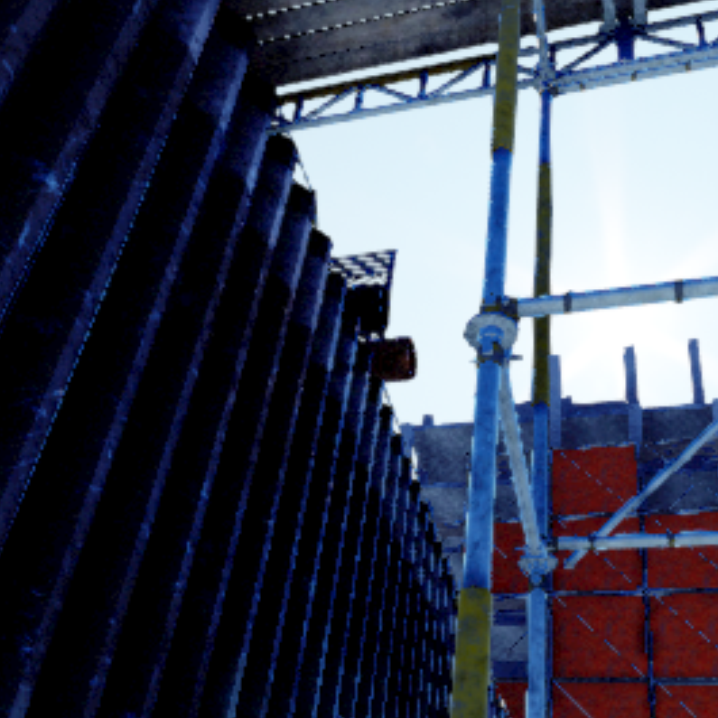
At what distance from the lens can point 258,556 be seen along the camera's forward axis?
245 inches

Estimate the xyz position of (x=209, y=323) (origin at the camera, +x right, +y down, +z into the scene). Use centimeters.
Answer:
(-98, -17, 594)

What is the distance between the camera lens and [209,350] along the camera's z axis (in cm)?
619

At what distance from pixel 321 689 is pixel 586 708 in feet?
93.9

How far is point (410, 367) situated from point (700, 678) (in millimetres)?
27867

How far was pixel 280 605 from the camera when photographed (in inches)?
255

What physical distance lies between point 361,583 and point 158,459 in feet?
13.7

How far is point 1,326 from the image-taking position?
4.08m

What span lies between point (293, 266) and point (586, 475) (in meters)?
34.8

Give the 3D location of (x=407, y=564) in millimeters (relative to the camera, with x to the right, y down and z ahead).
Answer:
(613, 2609, 10473)

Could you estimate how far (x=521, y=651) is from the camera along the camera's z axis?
1569 inches

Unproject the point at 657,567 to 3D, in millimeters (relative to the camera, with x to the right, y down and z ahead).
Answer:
(12735, 9032, 35645)

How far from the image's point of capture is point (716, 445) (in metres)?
40.0

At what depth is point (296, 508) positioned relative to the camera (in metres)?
7.09

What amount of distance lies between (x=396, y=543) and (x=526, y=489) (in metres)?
6.82

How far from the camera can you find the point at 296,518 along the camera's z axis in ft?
23.1

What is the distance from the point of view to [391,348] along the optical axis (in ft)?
32.6

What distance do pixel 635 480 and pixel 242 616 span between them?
3602 cm
